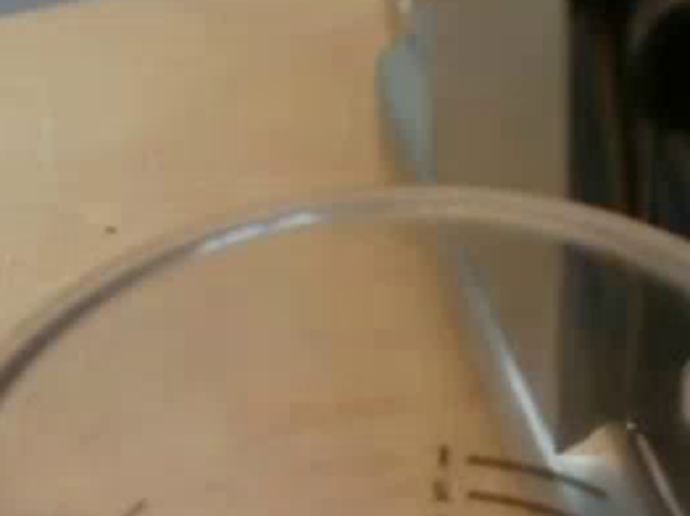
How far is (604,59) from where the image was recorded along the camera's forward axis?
1.074ft

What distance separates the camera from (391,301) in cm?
11.0

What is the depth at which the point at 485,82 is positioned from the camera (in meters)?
0.395

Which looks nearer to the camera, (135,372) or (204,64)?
(135,372)

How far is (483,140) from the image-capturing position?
411 millimetres

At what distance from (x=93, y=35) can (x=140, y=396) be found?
0.544 meters

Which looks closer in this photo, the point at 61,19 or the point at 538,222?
the point at 538,222

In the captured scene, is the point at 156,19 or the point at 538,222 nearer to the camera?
the point at 538,222

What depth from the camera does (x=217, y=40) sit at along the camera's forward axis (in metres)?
0.625

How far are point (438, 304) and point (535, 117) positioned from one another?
25.5 cm

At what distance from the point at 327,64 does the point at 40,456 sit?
51.7 cm

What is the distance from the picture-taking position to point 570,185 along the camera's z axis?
0.347 metres

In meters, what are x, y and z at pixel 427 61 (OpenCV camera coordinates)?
(0.024, -0.056, 0.455)

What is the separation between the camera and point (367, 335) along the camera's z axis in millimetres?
111

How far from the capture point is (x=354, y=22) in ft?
2.053

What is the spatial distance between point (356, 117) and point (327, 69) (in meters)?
0.030

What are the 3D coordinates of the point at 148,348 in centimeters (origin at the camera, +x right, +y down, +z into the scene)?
(-1.3, 0.6, 10.4)
